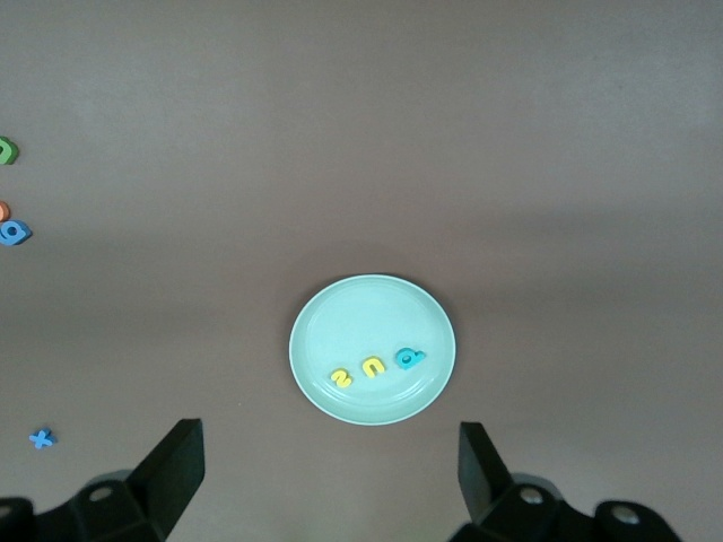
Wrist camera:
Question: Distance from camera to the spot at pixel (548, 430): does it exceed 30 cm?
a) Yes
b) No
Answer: a

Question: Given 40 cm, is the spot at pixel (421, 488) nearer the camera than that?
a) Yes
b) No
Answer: b

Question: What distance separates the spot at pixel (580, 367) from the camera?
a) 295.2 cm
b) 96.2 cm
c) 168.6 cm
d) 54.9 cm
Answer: d

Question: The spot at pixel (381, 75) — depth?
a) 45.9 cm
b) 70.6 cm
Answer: a

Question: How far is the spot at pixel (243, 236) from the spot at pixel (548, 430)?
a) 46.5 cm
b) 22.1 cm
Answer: a

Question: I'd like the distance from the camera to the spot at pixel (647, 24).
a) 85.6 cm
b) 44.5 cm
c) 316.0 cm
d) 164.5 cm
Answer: b

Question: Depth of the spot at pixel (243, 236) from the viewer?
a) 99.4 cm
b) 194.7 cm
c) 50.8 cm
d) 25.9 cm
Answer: c

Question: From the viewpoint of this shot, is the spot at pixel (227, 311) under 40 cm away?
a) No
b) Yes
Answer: a

